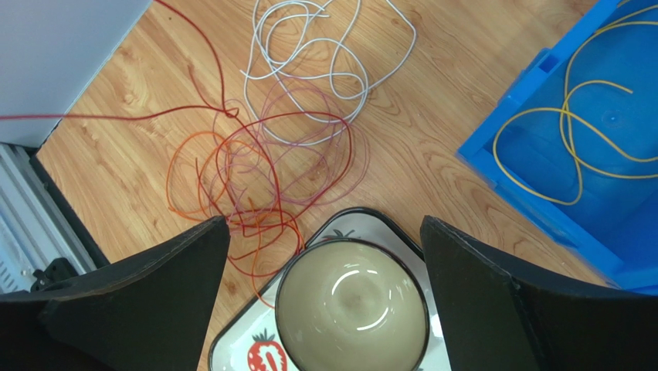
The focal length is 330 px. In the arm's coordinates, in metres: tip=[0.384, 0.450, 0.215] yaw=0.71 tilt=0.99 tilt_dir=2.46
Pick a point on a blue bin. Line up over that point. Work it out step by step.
Blue bin: at (606, 227)
Going straight down, the gripper lands at: (373, 216)
Error right in the image ≈ 0.199 m
Error up in the image ≈ -0.010 m
Image right, in the arm's axes = (cos(yaw), sin(yaw)) = (cos(0.71), sin(0.71)) = (0.758, 0.652)
Image up, in the arm's axes = (-sin(yaw), cos(yaw)) = (-0.652, 0.758)
Move = error right × image right + error up × image up = 0.199 × (0.758, 0.652) + (-0.010) × (-0.652, 0.758) = (0.157, 0.122) m
Goal = tip + move = (0.384, 0.450) + (0.157, 0.122) = (0.541, 0.572) m
Distance to move = √(0.157² + 0.122²) = 0.199 m
Lined up before moving (within 0.02 m)? 0.199 ≥ 0.02, so no
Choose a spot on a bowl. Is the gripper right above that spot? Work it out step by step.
Bowl: at (351, 308)
Going straight down, the gripper lands at: (373, 216)
Error right in the image ≈ -0.024 m
Error up in the image ≈ -0.091 m
Image right, in the arm's axes = (cos(yaw), sin(yaw)) = (cos(0.71), sin(0.71)) = (0.758, 0.652)
Image up, in the arm's axes = (-sin(yaw), cos(yaw)) = (-0.652, 0.758)
Move = error right × image right + error up × image up = -0.024 × (0.758, 0.652) + (-0.091) × (-0.652, 0.758) = (0.041, -0.085) m
Goal = tip + move = (0.384, 0.450) + (0.041, -0.085) = (0.425, 0.365) m
Distance to move = √(0.041² + (-0.085)²) = 0.094 m
Lined up (within 0.02 m)? 0.094 ≥ 0.02, so no
